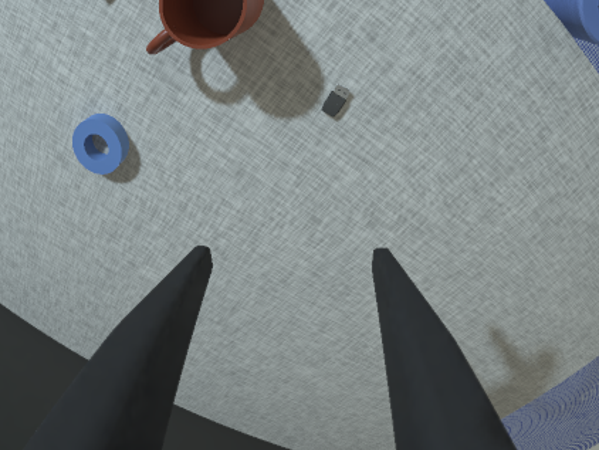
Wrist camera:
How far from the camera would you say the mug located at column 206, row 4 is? 31 cm
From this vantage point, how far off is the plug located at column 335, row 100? 36 cm
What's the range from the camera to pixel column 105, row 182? 43 cm
